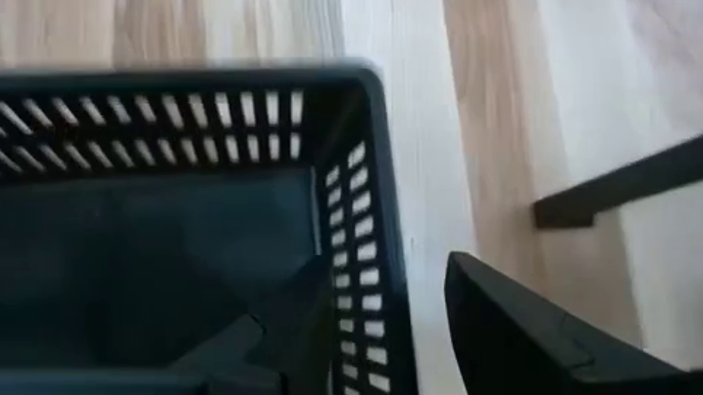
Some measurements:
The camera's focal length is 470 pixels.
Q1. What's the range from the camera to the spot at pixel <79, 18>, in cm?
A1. 17.5

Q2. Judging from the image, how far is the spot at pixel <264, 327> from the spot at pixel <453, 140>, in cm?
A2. 13.8

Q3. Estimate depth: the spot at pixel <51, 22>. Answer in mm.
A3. 173

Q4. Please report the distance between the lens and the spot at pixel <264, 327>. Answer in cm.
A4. 6.9

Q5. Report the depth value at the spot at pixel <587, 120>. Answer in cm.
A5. 20.1

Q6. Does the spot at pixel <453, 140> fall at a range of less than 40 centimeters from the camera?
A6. Yes

